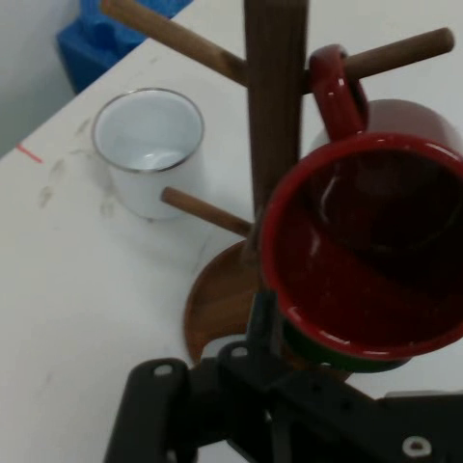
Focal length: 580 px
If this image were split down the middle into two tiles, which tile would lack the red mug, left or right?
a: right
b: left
b
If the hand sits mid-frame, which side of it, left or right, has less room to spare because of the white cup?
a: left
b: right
a
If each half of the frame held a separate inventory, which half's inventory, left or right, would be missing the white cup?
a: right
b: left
a
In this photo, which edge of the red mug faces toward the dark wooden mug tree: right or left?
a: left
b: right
a
